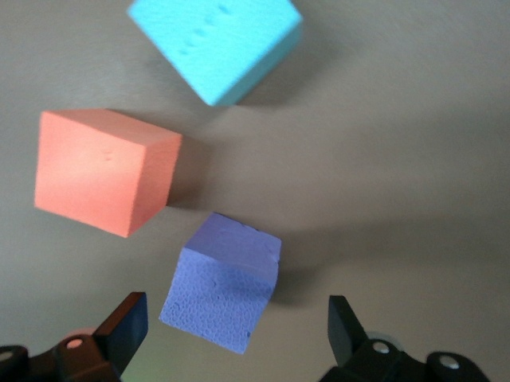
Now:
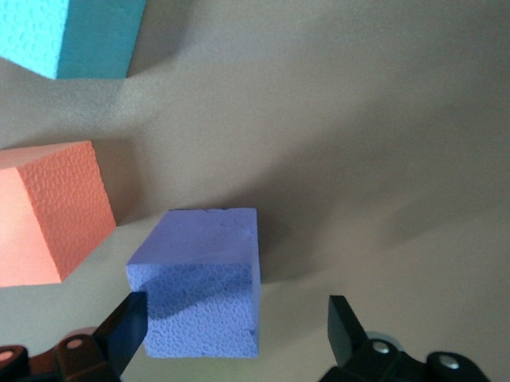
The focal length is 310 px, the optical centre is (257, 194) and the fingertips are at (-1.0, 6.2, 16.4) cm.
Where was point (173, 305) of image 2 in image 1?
[201, 290]
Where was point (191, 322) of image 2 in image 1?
[207, 308]
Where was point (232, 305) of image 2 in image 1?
[245, 308]
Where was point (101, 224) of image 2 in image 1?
[159, 201]
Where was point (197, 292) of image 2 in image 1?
[224, 288]
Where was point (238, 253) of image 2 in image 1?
[267, 273]
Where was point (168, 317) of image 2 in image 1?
[192, 297]
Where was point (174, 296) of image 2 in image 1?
[205, 284]
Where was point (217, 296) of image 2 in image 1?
[238, 297]
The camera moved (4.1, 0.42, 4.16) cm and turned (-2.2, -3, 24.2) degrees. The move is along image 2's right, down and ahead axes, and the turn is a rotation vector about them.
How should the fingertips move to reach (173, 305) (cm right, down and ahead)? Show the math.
In image 1: (201, 290)
Lens distortion: small
With the camera's turn undone = (201, 290) rotated by (2.2, 3, -24.2) degrees = (259, 288)
Parallax in x = 259 - 173 = 86 px
Pixels from centre = 259 - 257 = 2 px
Depth = (focal length * move right - pixels from centre * move ahead) / parallax = (310 * 4.1 - 2 * 4.16) / 86 = (1271 - 8.32) / 86 = 1262.68 / 86 = 14.7 cm
Right of the camera = (x - centre x) * depth / focal length = (173 - 257) * 14.7 / 310 = -4.0 cm
Down from the camera = (y - centre y) * depth / focal length = (305 - 194) * 14.7 / 310 = 5.3 cm
From the fingertips = (right, down, depth) - fingertips = (-4.0, 5.3, 14.7) - (-1.0, 6.2, 16.4) = (-3.0, -0.9, -1.7) cm
Would the fingertips close on that exact spot? maybe
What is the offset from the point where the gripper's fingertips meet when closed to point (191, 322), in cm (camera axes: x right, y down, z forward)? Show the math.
In image 1: (207, 308)
Lens distortion: small
With the camera's turn undone = (207, 308) rotated by (2.2, 3, -24.2) degrees = (271, 302)
Parallax in x = 271 - 191 = 80 px
Pixels from centre = 271 - 257 = 14 px
Depth = (focal length * move right - pixels from centre * move ahead) / parallax = (310 * 4.1 - 14 * 4.16) / 80 = (1271 - 58.24) / 80 = 1212.76 / 80 = 15.2 cm
Right of the camera = (x - centre x) * depth / focal length = (191 - 257) * 15.2 / 310 = -3.2 cm
Down from the camera = (y - centre y) * depth / focal length = (322 - 194) * 15.2 / 310 = 6.3 cm
From the fingertips = (right, down, depth) - fingertips = (-3.2, 6.3, 15.2) - (-1.0, 6.2, 16.4) = (-2.2, 0.1, -1.2) cm
Would the fingertips close on that exact spot? maybe
